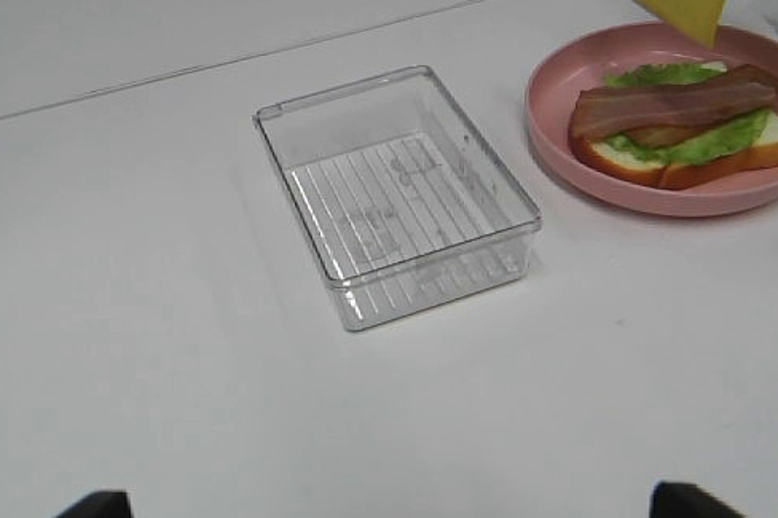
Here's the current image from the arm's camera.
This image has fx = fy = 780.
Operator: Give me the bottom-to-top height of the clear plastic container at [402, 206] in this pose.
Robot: 5 centimeters
